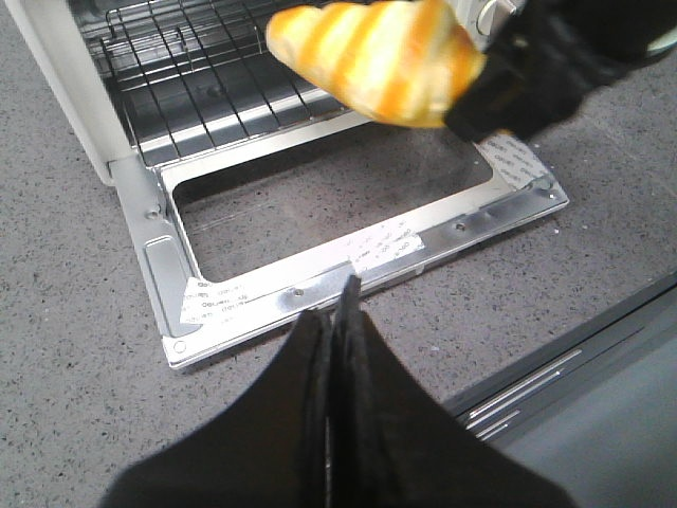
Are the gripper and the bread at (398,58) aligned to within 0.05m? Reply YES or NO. NO
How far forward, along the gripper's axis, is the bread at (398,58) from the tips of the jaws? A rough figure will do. 19cm.
